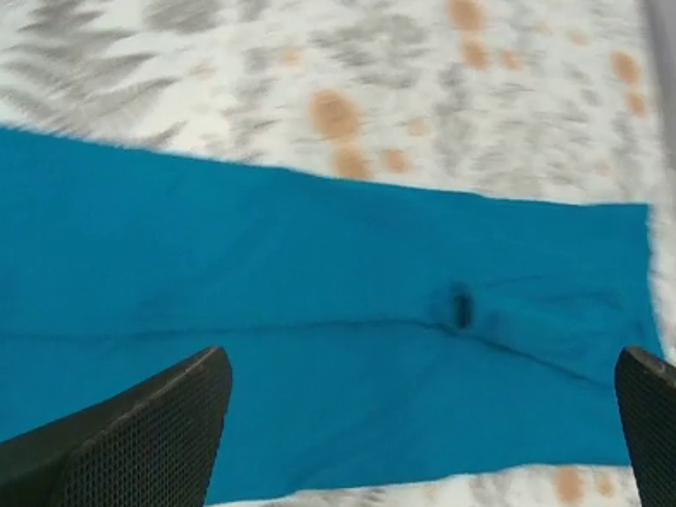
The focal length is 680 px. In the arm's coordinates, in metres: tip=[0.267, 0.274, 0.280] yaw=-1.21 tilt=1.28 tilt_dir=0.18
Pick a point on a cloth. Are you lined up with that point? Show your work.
Cloth: pixel (50, 268)
Where the gripper would land if it went straight down: (157, 457)
Offset right in the picture ≈ -0.069 m
Offset up in the picture ≈ 0.092 m
Picture right, in the arm's axes = (cos(yaw), sin(yaw)) = (cos(-1.21), sin(-1.21)) = (0.353, -0.936)
Picture up, in the arm's axes = (-sin(yaw), cos(yaw)) = (0.936, 0.353)
Move = offset right · picture right + offset up · picture up = -0.069 · (0.353, -0.936) + 0.092 · (0.936, 0.353) = (0.062, 0.097) m
Goal = tip + move = (0.267, 0.274) + (0.062, 0.097) = (0.329, 0.371) m
Length of the move = √(0.062² + 0.097²) = 0.115 m
Lined up (within 0.02 m)? 0.115 ≥ 0.02, so no
